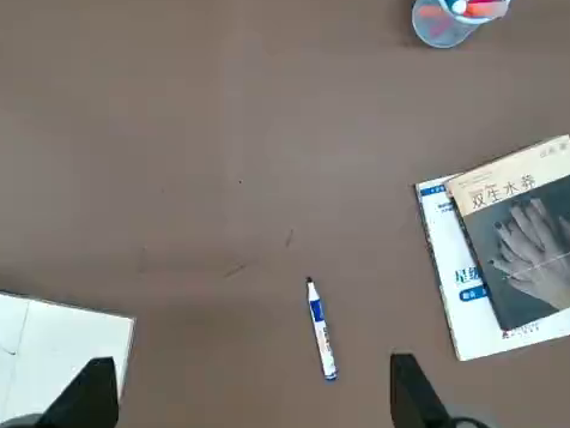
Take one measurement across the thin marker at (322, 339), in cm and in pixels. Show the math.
Physical size ≈ 13.6 cm
Edge pixels: (310, 277), (331, 380)
Size in pixels = sqrt((331 - 310)^2 + (380 - 277)^2) = 105 px
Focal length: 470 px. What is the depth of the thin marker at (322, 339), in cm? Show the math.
Distance from the camera = focal length * physical size / size in pixels = 470 * 13.6 / 105 = 60.9 cm
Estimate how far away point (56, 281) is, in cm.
60.8
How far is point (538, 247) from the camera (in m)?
0.586
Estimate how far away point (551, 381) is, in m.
0.608
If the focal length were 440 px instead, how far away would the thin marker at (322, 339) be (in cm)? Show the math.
Distance from the camera = focal length * physical size / size in pixels = 440 * 13.6 / 105 = 57.0 cm
